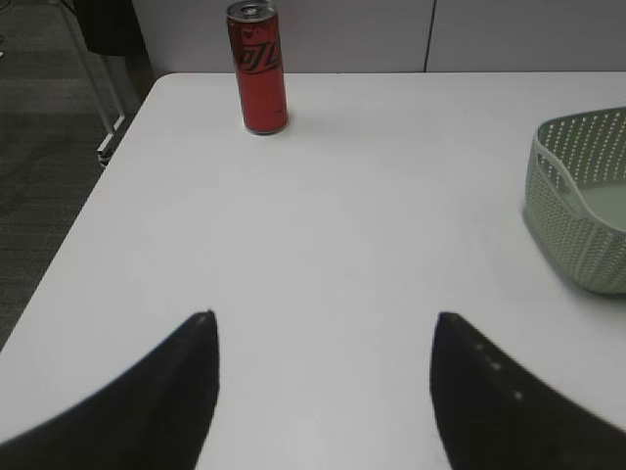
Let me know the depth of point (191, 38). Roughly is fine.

27 inches

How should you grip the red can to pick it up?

Close the jaws gently around its sides and keep it upright, so it isn't crushed or spilled.

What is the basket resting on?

The white tabletop.

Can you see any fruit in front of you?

No, there's no fruit.

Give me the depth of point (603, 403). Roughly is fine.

14 inches

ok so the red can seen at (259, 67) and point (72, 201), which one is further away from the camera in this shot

Point (72, 201)

